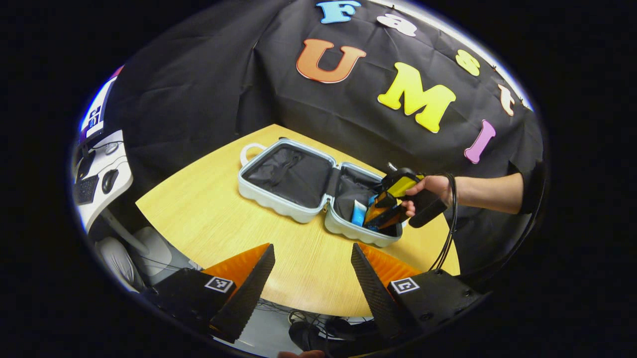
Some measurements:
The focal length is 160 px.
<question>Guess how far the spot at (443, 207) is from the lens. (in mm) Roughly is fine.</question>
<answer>about 246 mm</answer>
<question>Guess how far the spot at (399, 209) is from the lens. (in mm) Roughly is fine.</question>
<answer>about 364 mm</answer>
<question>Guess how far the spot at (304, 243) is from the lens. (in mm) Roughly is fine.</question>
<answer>about 342 mm</answer>
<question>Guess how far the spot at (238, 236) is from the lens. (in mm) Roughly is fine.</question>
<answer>about 289 mm</answer>
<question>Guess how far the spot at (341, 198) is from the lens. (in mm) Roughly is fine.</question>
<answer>about 443 mm</answer>
